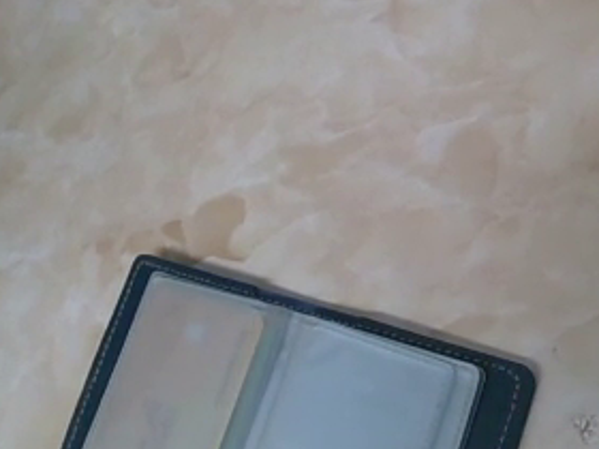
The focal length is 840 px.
**Ranking the spot at pixel (x=437, y=432) and the spot at pixel (x=105, y=45) by distance from the camera, which comes out farther? Tell me briefly.**
The farther one is the spot at pixel (x=105, y=45).

**Please report the distance between the lens and the spot at pixel (x=529, y=105). Measure in mm. A rough figure will do. Tell me briefly.**
It's 246 mm away.

**Please tell me whether the spot at pixel (x=63, y=114) or the spot at pixel (x=217, y=110) is farther from the camera. Tell me briefly.**
The spot at pixel (x=63, y=114) is the farther one.

**What depth does the camera see the spot at pixel (x=247, y=16) at? Measure in mm. A rough figure will do. Tell me briefly.**
Estimated at 341 mm.

**Distance from the spot at pixel (x=152, y=253) to the spot at pixel (x=63, y=114)? Measure in mm. A rough figure will do. Tell me briefly.**
Looks like 107 mm.

**From the camera, how far is the spot at pixel (x=152, y=253)? Measure in mm. A rough figure will do. Tell me briefly.**
I'd say 325 mm.

**How far is the spot at pixel (x=529, y=105) to the spot at pixel (x=105, y=45)? Measure in mm. A rough figure will do. Tell me briefly.**
Just about 220 mm.

